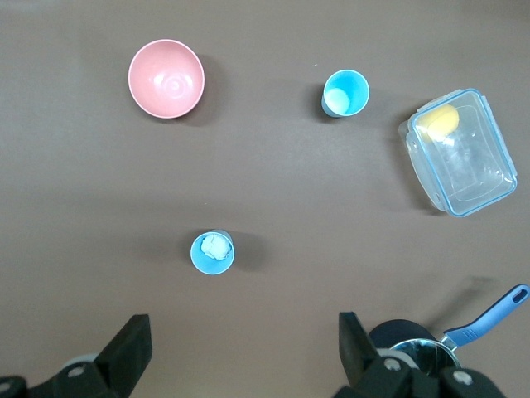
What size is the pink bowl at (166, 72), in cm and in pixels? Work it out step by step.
Actual span ≈ 13.5 cm
Edges: (166, 39), (166, 118)
Span in the image = 118 - 39 = 79 px
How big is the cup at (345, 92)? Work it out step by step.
Actual span ≈ 8.2 cm
Edges: (345, 70), (345, 116)
Span in the image = 116 - 70 = 46 px
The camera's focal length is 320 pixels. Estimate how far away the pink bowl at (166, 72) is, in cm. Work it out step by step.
Depth = focal length * actual span / span in the image = 320 * 13.5 / 79 = 54.7 cm
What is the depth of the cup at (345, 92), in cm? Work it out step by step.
Depth = focal length * actual span / span in the image = 320 * 8.2 / 46 = 57.0 cm
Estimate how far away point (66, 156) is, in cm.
61.9
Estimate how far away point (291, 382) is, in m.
0.673
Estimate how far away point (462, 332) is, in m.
0.576
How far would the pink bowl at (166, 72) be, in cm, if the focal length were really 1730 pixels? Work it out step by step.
Depth = focal length * actual span / span in the image = 1730 * 13.5 / 79 = 295.6 cm
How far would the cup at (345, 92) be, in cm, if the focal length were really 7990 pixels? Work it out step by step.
Depth = focal length * actual span / span in the image = 7990 * 8.2 / 46 = 1424.3 cm
